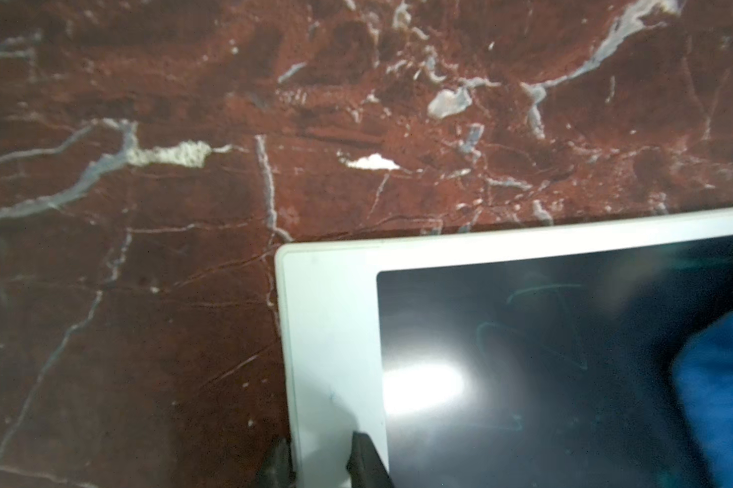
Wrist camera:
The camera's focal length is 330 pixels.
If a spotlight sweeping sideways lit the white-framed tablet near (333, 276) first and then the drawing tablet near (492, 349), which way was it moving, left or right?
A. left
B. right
B.
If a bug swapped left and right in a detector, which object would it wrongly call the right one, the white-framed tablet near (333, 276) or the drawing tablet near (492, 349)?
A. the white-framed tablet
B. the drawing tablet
A.
